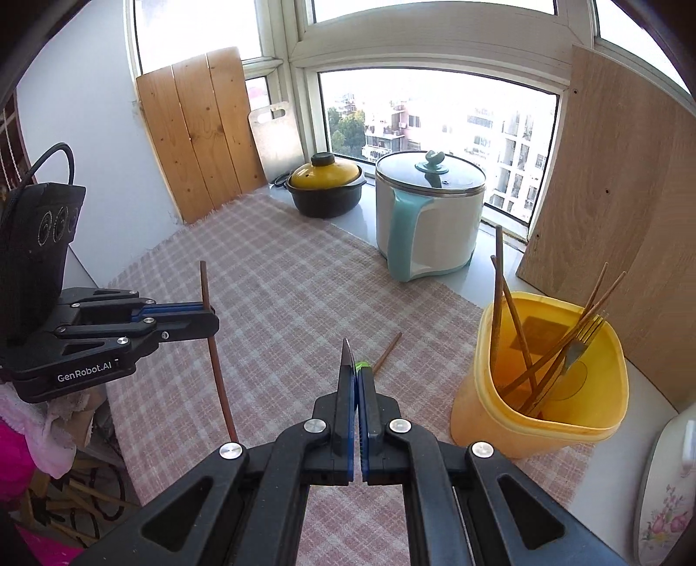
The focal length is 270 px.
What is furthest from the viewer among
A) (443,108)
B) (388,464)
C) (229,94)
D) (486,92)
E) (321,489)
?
(229,94)

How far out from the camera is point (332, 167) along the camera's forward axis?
49.5cm

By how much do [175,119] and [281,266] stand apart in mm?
479

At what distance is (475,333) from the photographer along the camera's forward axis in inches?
13.03

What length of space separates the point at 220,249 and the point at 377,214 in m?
0.334

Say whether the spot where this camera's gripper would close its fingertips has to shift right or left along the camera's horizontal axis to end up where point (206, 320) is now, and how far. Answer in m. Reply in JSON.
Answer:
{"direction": "left", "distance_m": 0.094}

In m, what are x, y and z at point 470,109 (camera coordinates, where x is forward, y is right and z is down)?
(0.394, 0.241, -0.387)

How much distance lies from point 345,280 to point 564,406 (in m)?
0.350

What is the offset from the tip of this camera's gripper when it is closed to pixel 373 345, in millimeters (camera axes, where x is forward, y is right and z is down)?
(206, 28, 17)

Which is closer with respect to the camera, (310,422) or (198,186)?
(310,422)

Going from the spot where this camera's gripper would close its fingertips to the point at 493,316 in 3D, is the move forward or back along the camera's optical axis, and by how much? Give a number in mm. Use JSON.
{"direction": "forward", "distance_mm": 47}

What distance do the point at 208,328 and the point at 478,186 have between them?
34.6 centimetres

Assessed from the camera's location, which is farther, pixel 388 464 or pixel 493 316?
pixel 493 316

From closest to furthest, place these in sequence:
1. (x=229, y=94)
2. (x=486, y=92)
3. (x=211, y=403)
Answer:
1. (x=211, y=403)
2. (x=486, y=92)
3. (x=229, y=94)

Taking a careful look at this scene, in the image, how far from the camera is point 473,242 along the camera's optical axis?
1.257 feet

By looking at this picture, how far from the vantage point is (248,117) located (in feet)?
1.802

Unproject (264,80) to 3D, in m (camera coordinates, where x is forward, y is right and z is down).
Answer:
(0.555, -0.255, -0.656)

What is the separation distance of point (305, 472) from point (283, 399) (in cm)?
24.8

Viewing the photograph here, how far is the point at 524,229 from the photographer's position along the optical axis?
452 millimetres

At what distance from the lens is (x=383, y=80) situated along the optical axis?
0.473 meters

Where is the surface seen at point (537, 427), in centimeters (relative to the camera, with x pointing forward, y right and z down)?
(12.2, 11.5, 7.7)

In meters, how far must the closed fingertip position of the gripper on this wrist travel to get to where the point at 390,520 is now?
0.192

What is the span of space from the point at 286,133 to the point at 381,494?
84.3 cm

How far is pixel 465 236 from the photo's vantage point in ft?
1.169

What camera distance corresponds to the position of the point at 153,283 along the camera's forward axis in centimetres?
46.4

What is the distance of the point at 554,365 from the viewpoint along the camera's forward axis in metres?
0.188

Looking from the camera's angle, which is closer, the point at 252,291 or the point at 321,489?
the point at 321,489
